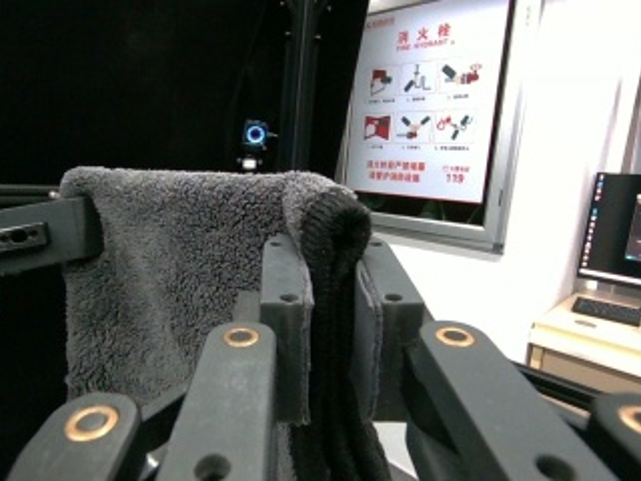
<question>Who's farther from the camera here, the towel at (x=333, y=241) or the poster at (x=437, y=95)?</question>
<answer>the poster</answer>
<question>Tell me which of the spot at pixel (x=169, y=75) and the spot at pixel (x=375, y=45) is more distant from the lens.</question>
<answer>the spot at pixel (x=375, y=45)</answer>
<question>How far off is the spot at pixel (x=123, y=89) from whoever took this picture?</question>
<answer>approx. 41.6 in</answer>
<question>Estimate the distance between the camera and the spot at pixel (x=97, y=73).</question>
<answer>approx. 39.3 in</answer>
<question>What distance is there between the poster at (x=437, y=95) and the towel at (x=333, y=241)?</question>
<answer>approx. 53.8 in</answer>
